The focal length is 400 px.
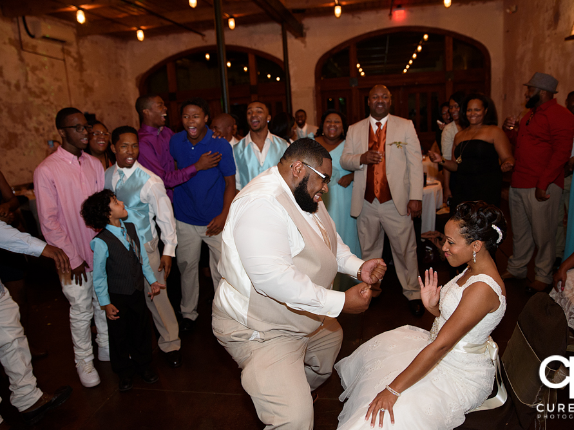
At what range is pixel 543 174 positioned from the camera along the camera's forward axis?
3555mm

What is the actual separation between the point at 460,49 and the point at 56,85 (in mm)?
9485

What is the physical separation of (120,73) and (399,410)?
1190 cm

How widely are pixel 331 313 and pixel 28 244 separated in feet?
5.45

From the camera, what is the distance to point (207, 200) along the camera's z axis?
3.40m

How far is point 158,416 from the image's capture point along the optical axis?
2.48 m

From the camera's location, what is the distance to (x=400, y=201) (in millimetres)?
3412

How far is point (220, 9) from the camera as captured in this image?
530 centimetres

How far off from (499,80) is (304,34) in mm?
4876

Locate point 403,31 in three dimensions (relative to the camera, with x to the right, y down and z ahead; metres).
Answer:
(2.87, -4.50, 9.85)

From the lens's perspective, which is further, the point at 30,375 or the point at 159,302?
the point at 159,302

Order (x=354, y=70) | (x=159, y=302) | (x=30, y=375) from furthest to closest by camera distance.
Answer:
(x=354, y=70) → (x=159, y=302) → (x=30, y=375)

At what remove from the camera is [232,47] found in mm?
10643

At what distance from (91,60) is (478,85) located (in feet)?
31.6

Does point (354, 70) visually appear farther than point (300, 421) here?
Yes

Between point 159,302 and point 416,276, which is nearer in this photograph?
point 159,302

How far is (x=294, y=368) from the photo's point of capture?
1822mm

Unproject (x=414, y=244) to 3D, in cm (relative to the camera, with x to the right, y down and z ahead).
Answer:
(113, 26, 354)

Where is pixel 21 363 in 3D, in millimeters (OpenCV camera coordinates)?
(-1573, 880, 2416)

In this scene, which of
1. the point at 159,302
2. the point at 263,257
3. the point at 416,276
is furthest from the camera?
the point at 416,276

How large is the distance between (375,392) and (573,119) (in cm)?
319

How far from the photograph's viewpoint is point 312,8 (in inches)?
370

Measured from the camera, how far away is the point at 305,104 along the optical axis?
1047 cm
